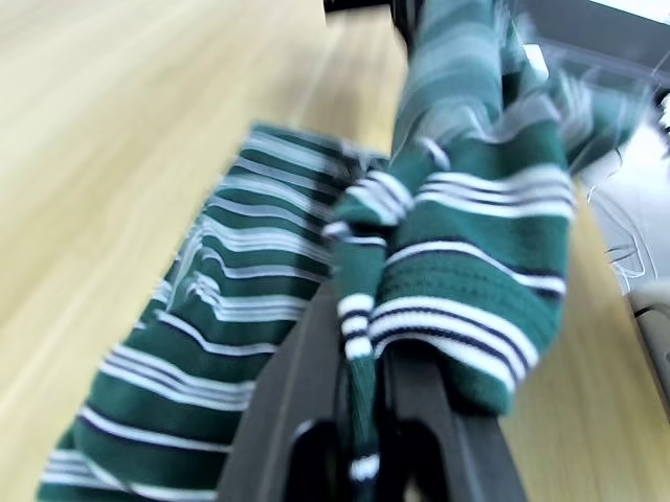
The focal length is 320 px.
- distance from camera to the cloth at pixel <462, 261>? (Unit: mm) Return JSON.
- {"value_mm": 61}
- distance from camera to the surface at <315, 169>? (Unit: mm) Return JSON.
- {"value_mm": 248}
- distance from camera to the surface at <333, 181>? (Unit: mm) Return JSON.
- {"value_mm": 237}
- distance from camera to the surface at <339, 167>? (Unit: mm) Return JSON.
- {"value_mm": 253}
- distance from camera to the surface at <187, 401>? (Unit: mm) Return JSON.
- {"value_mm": 137}
